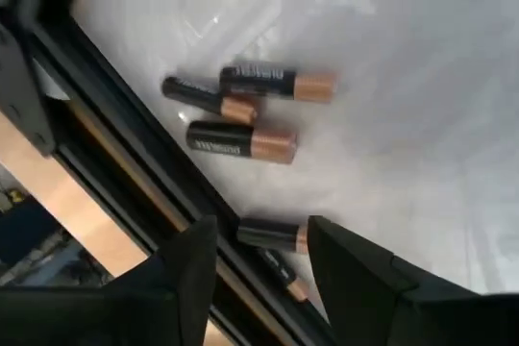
closer_to_gripper the battery at column 228, row 138 or the black frame rail at column 100, row 133 = The battery
